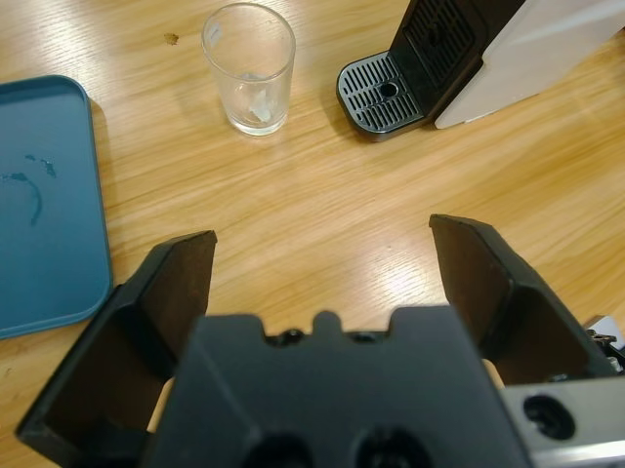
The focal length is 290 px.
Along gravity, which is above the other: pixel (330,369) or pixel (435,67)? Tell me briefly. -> It's pixel (330,369).
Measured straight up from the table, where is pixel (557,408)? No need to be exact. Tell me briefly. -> It's 24 cm up.
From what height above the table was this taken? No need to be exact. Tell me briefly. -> The camera is at 29 cm.
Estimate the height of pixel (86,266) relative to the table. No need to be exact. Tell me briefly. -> Its height is 0 cm.
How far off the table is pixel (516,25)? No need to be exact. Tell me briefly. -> It's 14 cm up.
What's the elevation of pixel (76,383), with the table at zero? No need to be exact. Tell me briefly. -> Its height is 22 cm.
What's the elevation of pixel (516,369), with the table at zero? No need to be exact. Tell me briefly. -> Its height is 21 cm.
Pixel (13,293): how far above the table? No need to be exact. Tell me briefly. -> It's 0 cm up.
